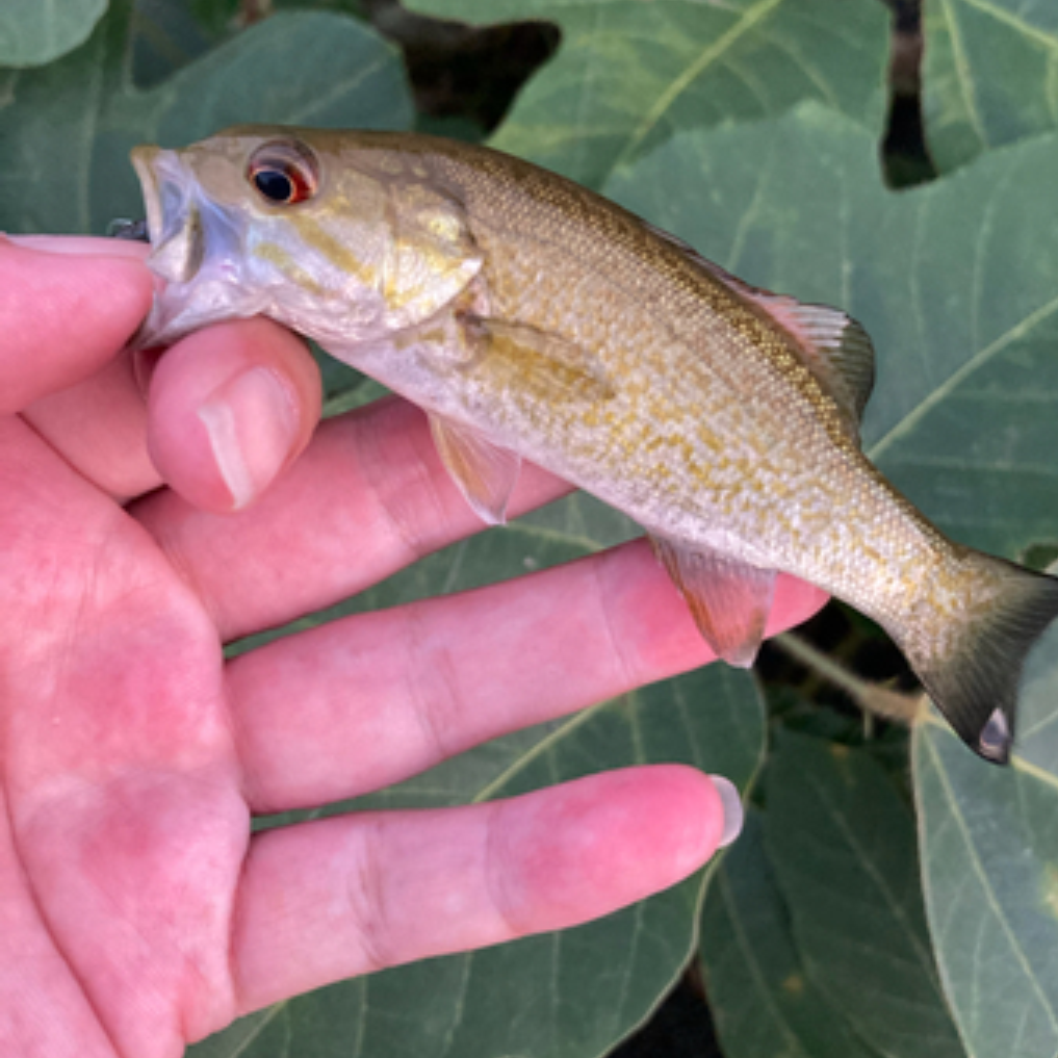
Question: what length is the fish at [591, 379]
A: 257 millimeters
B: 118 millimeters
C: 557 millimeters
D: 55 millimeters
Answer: B

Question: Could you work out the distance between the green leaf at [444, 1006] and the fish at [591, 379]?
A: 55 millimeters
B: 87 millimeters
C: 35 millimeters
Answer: B

